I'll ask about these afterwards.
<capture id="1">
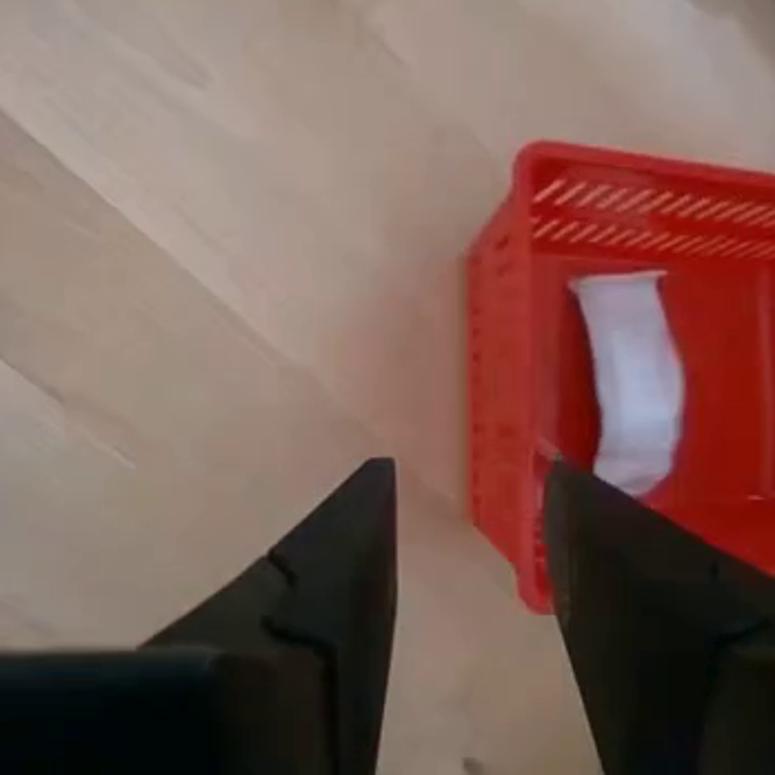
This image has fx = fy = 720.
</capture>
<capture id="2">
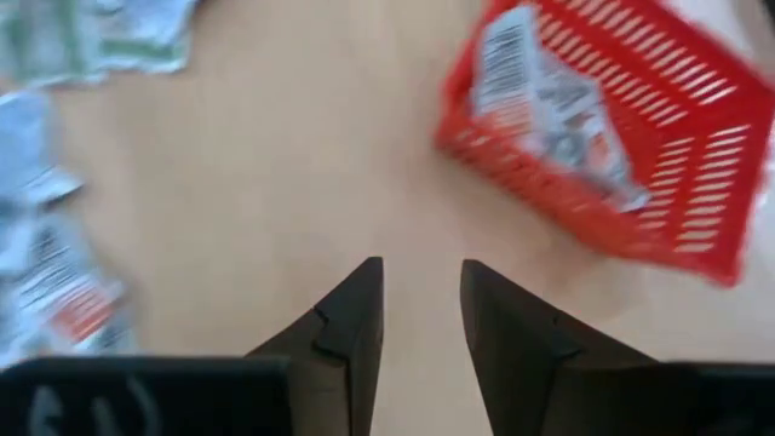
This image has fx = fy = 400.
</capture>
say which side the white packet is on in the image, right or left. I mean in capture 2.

Left.

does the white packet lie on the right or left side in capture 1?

Right.

